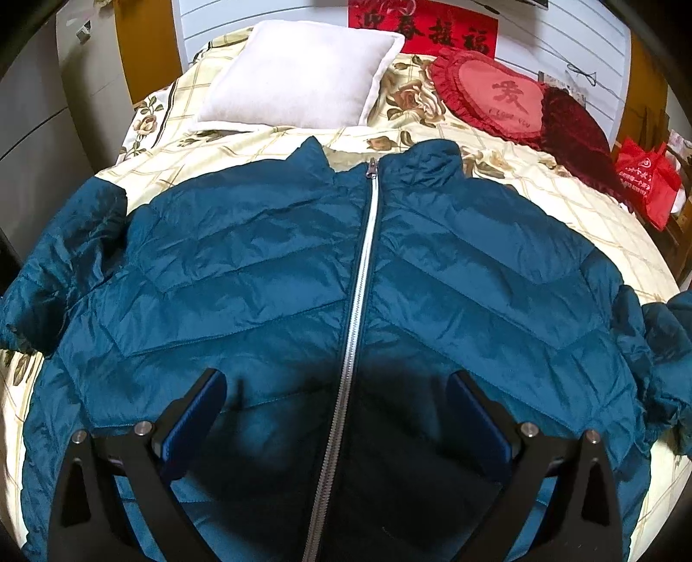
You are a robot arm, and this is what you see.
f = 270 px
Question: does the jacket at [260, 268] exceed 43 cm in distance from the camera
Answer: Nope.

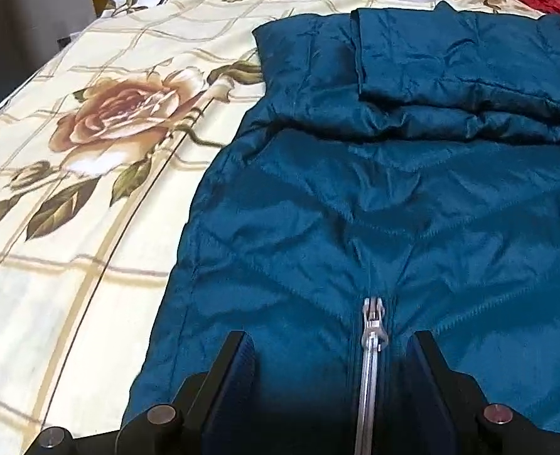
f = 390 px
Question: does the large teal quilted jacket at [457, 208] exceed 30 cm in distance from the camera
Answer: Nope.

